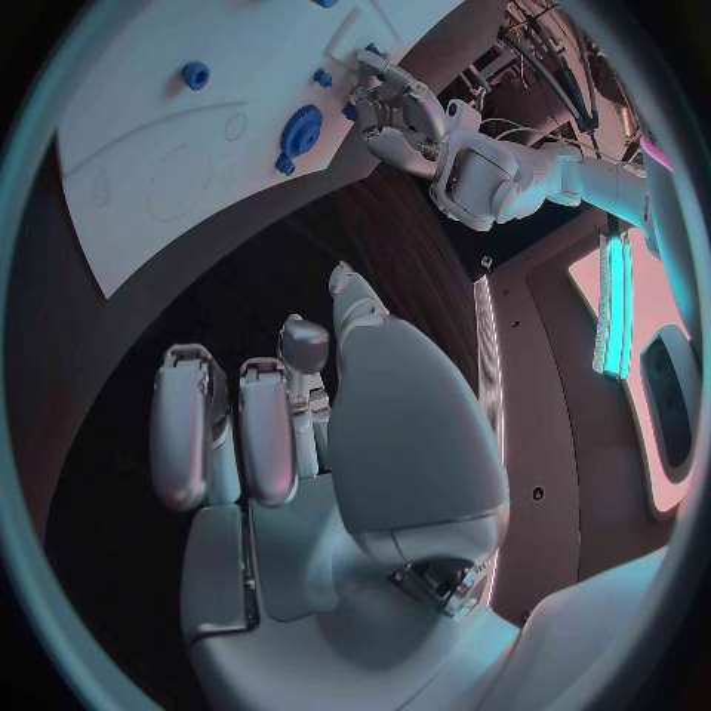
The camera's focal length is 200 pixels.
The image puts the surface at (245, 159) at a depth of 6.2 inches.
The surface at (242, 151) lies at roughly 5.7 inches from the camera.
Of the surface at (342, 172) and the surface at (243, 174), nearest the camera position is the surface at (243, 174).
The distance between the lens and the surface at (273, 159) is 7.6 inches.
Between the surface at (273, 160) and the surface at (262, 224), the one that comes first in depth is the surface at (273, 160).
